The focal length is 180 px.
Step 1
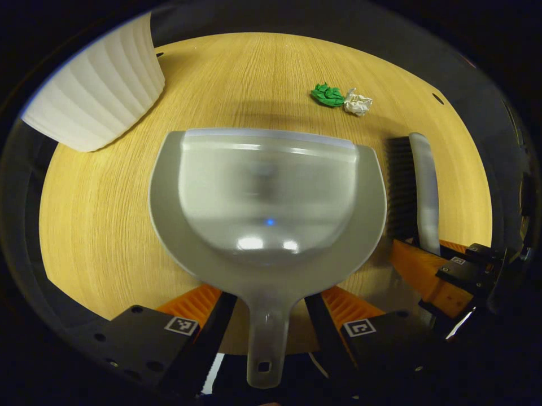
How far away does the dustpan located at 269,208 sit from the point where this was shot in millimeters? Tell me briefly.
It's roughly 143 mm from the lens.
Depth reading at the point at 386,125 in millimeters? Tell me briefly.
I'd say 181 mm.
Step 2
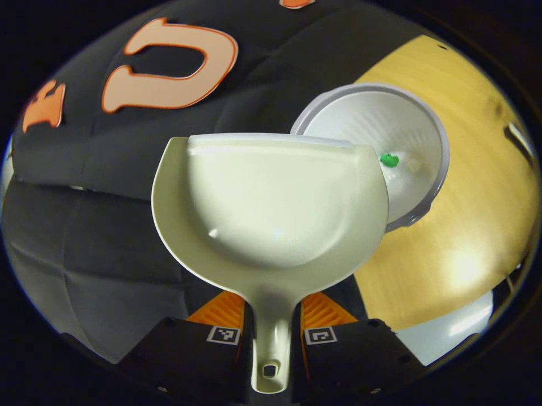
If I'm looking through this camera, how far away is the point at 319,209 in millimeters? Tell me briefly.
I'd say 139 mm.
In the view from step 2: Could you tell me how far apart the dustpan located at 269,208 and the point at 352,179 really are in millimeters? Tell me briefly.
75 mm
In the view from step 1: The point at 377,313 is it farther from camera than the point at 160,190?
No
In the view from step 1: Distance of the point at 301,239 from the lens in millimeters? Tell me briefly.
About 141 mm.
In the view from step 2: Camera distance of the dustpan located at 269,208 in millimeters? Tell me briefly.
Its depth is about 139 mm.
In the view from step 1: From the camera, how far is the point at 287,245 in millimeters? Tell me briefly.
Somewhere near 140 mm.
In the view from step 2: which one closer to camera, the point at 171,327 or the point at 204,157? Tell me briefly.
The point at 171,327 sits closer.
